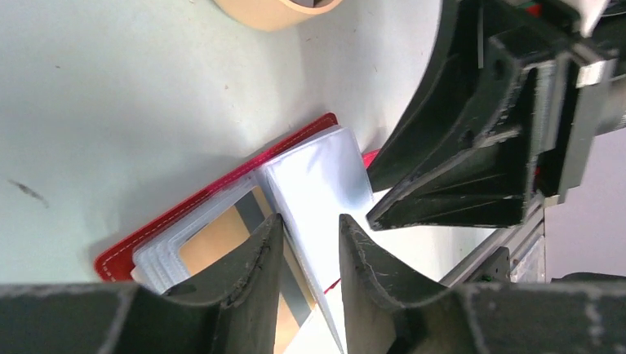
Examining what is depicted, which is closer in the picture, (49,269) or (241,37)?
(49,269)

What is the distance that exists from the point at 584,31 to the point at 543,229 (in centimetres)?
60.3

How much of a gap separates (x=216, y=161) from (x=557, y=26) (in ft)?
0.509

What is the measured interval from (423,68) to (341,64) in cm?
11.3

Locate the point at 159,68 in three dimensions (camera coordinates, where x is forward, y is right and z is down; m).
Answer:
(0.159, -0.070, -0.049)

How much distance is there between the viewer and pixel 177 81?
0.165 meters

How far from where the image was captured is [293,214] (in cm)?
20.2

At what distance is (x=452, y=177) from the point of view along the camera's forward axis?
17.7 centimetres

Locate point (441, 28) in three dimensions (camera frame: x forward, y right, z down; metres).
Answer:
(0.171, 0.063, -0.073)

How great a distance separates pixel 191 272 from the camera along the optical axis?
0.487 feet

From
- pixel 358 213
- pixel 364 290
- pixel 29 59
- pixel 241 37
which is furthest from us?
pixel 358 213

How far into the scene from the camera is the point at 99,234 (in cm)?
14.3

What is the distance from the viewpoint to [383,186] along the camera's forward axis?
0.741 feet

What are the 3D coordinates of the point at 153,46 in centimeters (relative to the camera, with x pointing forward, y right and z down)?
(15.7, -7.1, -5.8)

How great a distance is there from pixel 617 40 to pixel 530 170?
0.194 feet

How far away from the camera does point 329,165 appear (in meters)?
0.210

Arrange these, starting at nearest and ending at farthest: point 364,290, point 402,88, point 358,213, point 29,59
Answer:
point 364,290, point 29,59, point 358,213, point 402,88

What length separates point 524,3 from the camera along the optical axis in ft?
0.448

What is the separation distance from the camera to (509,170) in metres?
0.168

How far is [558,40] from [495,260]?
37.1 cm

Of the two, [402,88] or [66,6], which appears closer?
[66,6]

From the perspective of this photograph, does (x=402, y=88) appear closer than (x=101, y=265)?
No

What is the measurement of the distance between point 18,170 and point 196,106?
7.5 cm
